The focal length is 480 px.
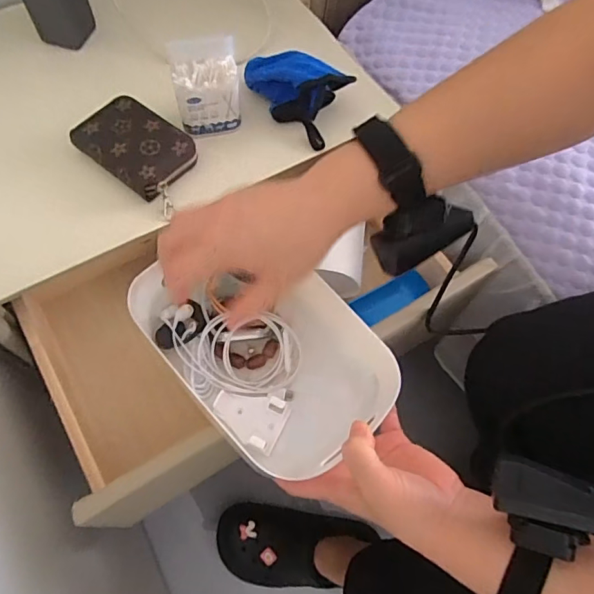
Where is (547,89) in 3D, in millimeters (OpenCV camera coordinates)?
(154, -127, 297)

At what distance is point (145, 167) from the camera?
46.7cm

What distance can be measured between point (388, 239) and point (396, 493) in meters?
0.171

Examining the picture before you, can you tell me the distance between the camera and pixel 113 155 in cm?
47.9

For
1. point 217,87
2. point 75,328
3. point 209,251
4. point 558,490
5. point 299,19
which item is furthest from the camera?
point 299,19

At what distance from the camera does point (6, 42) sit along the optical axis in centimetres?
58.5

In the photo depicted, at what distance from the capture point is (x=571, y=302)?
1.478ft

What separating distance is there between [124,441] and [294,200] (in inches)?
13.49

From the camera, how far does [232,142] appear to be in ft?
1.727

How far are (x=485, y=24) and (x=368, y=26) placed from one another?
138 millimetres

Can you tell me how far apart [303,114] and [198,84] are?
4.45 inches

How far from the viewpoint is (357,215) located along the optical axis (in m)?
0.329

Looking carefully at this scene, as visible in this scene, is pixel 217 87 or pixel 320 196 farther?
pixel 217 87

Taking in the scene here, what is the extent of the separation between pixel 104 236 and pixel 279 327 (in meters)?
0.201

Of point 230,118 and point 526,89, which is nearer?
point 526,89

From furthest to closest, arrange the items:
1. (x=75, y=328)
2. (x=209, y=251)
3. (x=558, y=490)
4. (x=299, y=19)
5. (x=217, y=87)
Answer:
(x=299, y=19)
(x=75, y=328)
(x=217, y=87)
(x=209, y=251)
(x=558, y=490)

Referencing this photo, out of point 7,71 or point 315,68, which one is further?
point 7,71

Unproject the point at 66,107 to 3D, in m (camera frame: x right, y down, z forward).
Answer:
(-0.264, -0.217, 0.554)

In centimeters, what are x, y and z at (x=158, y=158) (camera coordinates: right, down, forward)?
(-13.6, -13.6, 47.7)

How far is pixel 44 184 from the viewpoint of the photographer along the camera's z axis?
513 mm

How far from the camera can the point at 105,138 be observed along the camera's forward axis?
486 millimetres

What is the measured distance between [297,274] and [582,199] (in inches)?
13.03

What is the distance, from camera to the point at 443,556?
322 mm
